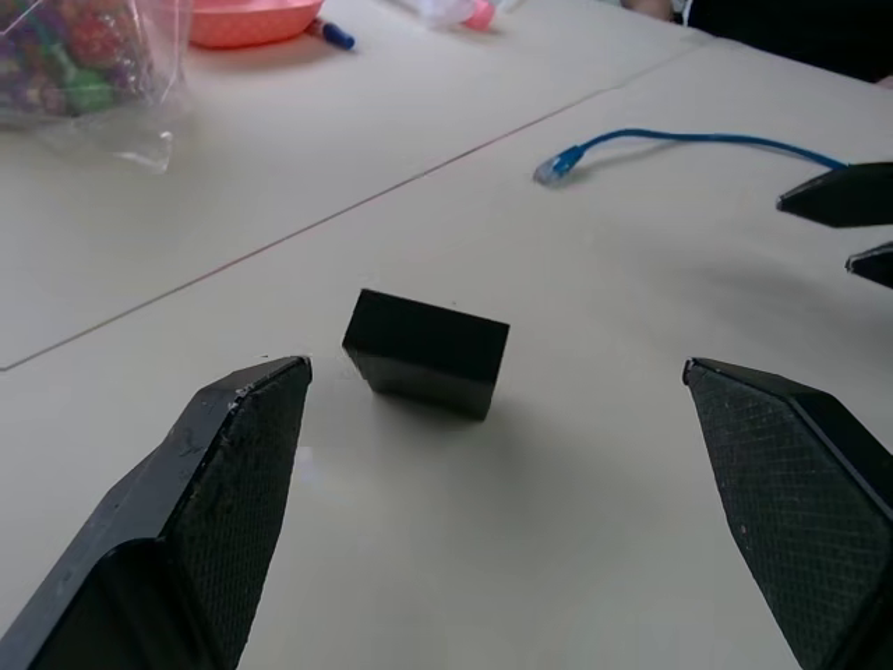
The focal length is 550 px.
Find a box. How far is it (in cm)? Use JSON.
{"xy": [427, 351], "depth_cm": 13.9}
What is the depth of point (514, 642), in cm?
12.2
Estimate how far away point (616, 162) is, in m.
0.310
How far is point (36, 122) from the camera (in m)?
0.251
